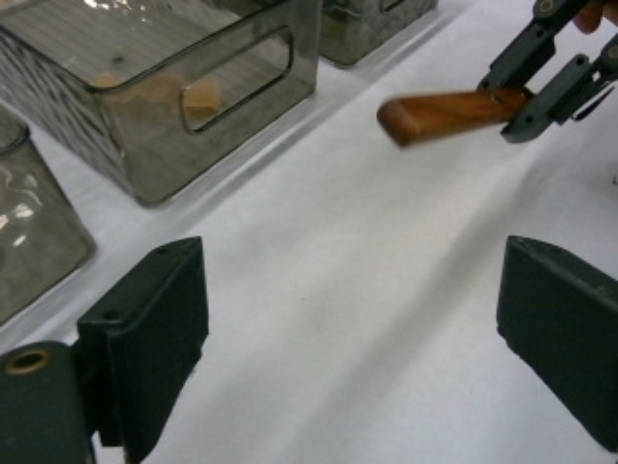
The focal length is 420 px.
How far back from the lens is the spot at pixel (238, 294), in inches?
Around 8.0 inches
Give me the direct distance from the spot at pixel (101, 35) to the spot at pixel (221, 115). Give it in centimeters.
Around 17.1 centimeters
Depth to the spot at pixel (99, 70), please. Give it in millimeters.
Around 300 millimeters
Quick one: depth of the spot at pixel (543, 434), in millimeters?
Around 170 millimeters
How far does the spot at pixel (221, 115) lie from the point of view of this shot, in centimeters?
Around 23.1 centimeters
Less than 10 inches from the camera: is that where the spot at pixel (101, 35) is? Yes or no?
No
